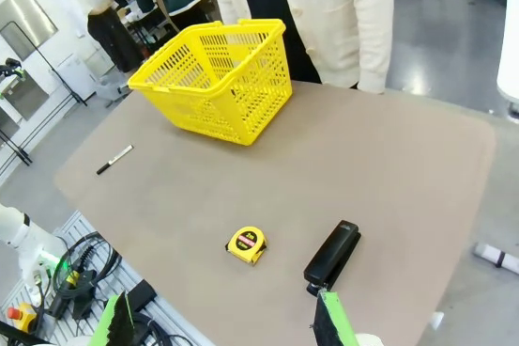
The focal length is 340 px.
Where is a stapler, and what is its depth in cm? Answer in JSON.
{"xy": [332, 253], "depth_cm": 46.3}
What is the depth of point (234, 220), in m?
0.642
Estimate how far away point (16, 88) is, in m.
3.698
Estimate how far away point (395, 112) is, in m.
0.612
